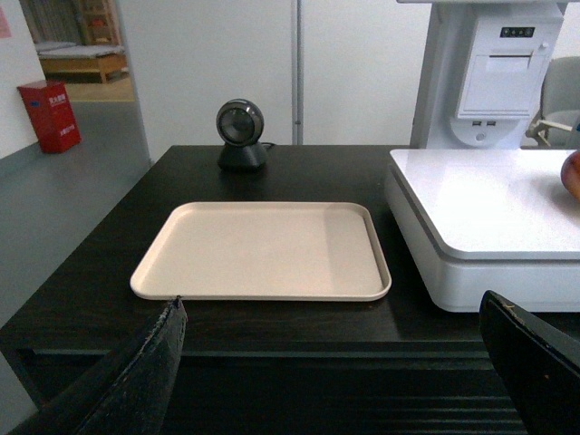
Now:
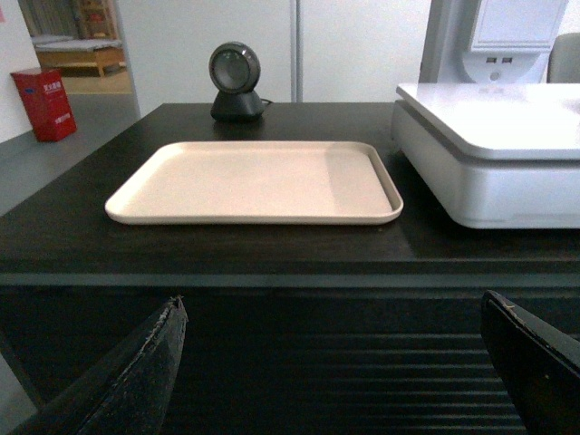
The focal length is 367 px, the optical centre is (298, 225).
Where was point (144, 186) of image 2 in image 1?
[161, 253]
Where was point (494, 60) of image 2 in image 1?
[479, 123]
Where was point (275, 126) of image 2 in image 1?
[277, 174]
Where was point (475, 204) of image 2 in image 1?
[451, 294]
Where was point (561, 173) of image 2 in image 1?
[523, 271]
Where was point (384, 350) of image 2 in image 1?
[374, 410]
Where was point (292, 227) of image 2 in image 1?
[294, 303]
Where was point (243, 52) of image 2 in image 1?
[247, 109]
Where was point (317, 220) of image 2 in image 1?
[316, 297]
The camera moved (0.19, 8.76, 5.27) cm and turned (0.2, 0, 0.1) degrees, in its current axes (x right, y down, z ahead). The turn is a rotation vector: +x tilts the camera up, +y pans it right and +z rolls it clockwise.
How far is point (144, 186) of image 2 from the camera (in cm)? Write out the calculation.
In image 1: (161, 253)
Lens distortion: small
Corrected for the turn = (161, 253) rotated by (-0.2, 0, -0.1) degrees = (161, 255)
Parallax in y = 255 - 186 = 69 px
Pixels from centre = 255 - 225 = 30 px
Depth = (focal length * move down - pixels from centre * move ahead) / parallax = (367 * 8.76 - 30 * 5.27) / 69 = (3214.92 - 158.1) / 69 = 3056.82 / 69 = 44.3 cm
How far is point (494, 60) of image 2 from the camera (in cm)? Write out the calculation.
In image 1: (479, 123)
Lens distortion: small
Corrected for the turn = (479, 123) rotated by (-0.2, 0, -0.1) degrees = (479, 124)
Parallax in y = 124 - 60 = 64 px
Pixels from centre = 124 - 225 = -101 px
Depth = (focal length * move down - pixels from centre * move ahead) / parallax = (367 * 8.76 - (-101) * 5.27) / 64 = (3214.92 - (-532.27)) / 64 = 3747.19 / 64 = 58.5 cm
